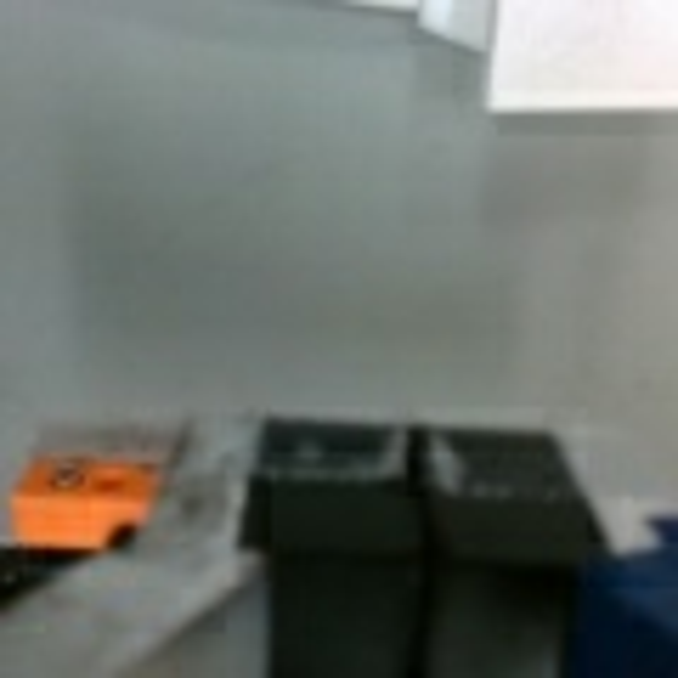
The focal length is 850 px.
camera-to-small orange switch box located at [87, 494] distance: 0.196 m
distance camera to the point at [245, 211]: 0.179 m
range to the point at [36, 183]: 0.177 m
the point at [36, 183]–the point at [257, 110] distance: 0.048 m
